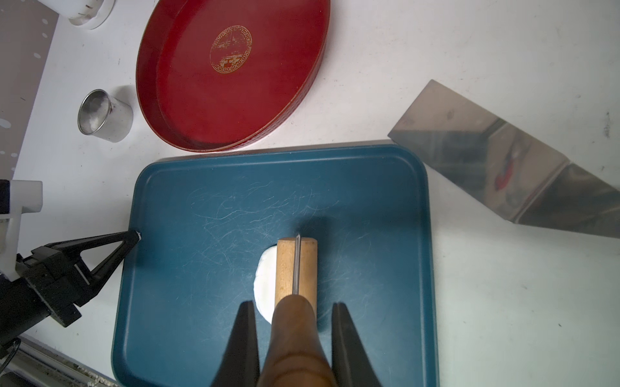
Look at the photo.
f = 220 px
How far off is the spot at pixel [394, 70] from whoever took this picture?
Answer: It's roughly 0.243 m from the lens.
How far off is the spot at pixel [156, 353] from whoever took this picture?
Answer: It's roughly 0.272 m from the lens.
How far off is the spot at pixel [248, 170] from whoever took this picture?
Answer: It's roughly 0.272 m from the lens.
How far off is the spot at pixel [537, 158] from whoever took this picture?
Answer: It's roughly 0.193 m from the lens.
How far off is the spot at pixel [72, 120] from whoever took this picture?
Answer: It's roughly 0.404 m from the lens.
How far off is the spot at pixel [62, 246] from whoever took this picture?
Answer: It's roughly 0.234 m from the lens.
